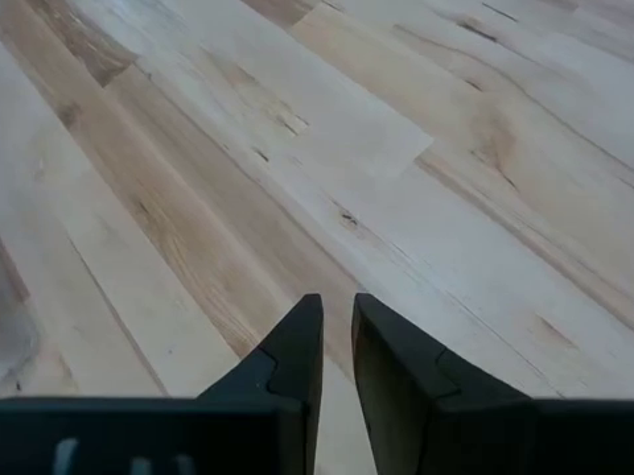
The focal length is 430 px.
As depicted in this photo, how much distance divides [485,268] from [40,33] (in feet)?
1.434

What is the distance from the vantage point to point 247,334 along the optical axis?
0.242 m

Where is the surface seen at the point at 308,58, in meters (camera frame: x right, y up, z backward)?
(-0.006, 0.129, -0.311)

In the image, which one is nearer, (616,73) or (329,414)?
(329,414)

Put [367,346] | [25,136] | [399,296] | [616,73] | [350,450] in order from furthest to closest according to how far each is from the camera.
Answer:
[25,136] → [616,73] → [399,296] → [350,450] → [367,346]

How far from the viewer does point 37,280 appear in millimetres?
286

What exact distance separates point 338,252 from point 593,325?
13.1 centimetres

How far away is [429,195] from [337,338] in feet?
0.320

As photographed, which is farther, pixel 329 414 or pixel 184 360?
pixel 184 360

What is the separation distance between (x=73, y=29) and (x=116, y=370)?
318mm

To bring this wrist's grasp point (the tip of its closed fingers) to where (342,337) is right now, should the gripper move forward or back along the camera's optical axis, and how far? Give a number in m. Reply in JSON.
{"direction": "forward", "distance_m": 0.122}

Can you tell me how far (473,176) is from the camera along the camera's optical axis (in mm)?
252

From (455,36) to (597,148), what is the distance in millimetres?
117

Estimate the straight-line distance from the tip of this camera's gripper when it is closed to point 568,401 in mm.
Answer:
73

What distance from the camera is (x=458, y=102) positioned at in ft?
0.893

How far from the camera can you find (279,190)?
0.274 meters

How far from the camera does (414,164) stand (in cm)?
26.2

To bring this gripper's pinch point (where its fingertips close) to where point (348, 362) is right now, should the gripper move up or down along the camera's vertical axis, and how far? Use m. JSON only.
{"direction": "down", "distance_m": 0.046}

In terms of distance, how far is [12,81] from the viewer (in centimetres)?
37.3

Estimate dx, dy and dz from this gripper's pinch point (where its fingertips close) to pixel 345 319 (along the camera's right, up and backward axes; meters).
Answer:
(0.009, -0.025, -0.125)

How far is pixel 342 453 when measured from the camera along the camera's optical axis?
0.210 meters

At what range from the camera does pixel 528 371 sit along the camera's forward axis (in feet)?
0.684

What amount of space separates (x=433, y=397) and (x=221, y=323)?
0.203 m

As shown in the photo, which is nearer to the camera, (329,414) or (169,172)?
(329,414)

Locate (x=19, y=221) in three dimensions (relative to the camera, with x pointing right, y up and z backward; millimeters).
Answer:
(-223, 12, -309)

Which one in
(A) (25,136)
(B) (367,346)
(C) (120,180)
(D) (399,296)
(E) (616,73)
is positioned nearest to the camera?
(B) (367,346)

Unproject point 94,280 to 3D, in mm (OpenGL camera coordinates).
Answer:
(-147, -28, -277)
